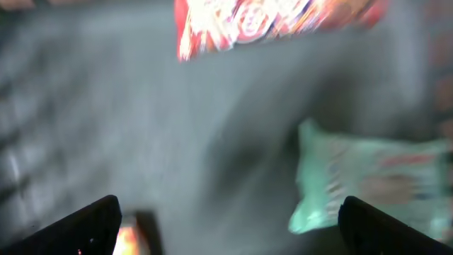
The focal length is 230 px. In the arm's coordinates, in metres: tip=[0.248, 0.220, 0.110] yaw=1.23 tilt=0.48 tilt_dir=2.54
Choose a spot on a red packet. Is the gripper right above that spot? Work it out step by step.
Red packet: at (275, 20)
Going straight down, the gripper lands at: (211, 170)
Offset right in the picture ~ 0.046 m
Offset up in the picture ~ 0.117 m
Picture right, in the arm's axes = (cos(yaw), sin(yaw)) = (cos(1.23), sin(1.23)) = (0.334, 0.942)
Picture up, in the arm's axes = (-sin(yaw), cos(yaw)) = (-0.942, 0.334)
Move = offset right * picture right + offset up * picture up = 0.046 * (0.334, 0.942) + 0.117 * (-0.942, 0.334) = (-0.095, 0.082) m
New position = tip + move = (0.248, 0.220) + (-0.095, 0.082) = (0.153, 0.302) m
Distance to move = sqrt((-0.095)**2 + 0.082**2) = 0.125 m
Lined up (within 0.02 m)? 0.125 >= 0.02, so no
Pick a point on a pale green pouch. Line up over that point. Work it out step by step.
Pale green pouch: at (368, 176)
Going straight down, the gripper lands at: (211, 170)
Offset right in the picture ~ 0.116 m
Offset up in the picture ~ -0.001 m
Picture right, in the arm's axes = (cos(yaw), sin(yaw)) = (cos(1.23), sin(1.23)) = (0.334, 0.942)
Picture up, in the arm's axes = (-sin(yaw), cos(yaw)) = (-0.942, 0.334)
Move = offset right * picture right + offset up * picture up = 0.116 * (0.334, 0.942) + (-0.001) * (-0.942, 0.334) = (0.040, 0.109) m
New position = tip + move = (0.248, 0.220) + (0.040, 0.109) = (0.288, 0.329) m
Distance to move = sqrt(0.040**2 + 0.109**2) = 0.116 m
Lined up to begin with (within 0.02 m)? 0.116 >= 0.02, so no
